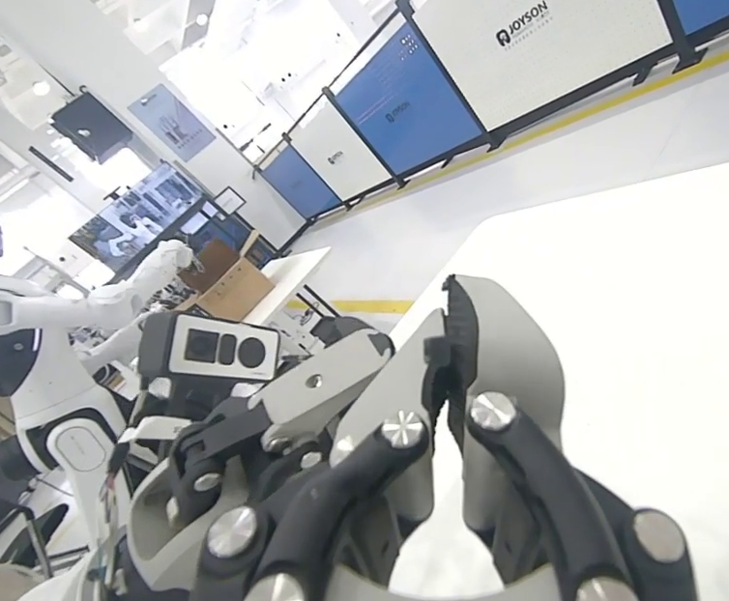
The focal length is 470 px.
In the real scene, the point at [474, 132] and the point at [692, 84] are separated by 1567 millimeters, point to point.
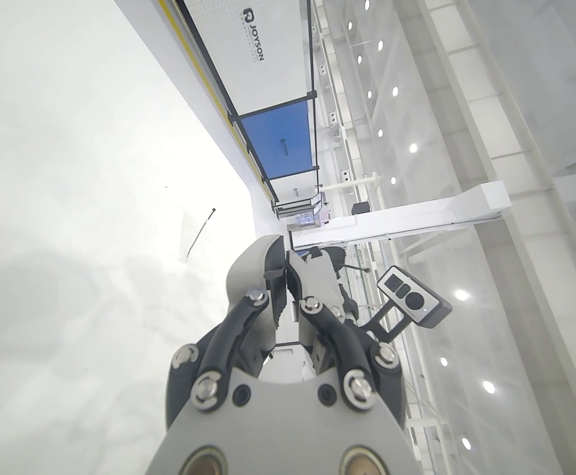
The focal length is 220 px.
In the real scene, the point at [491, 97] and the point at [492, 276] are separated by 2752 millimeters, point to point.
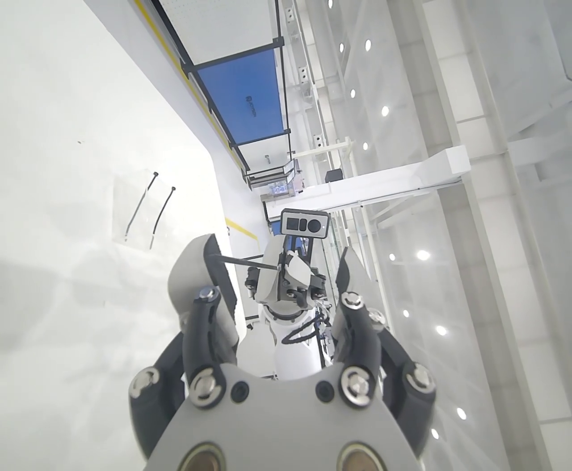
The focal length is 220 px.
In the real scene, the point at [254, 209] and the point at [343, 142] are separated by 2713 millimeters, point to point.
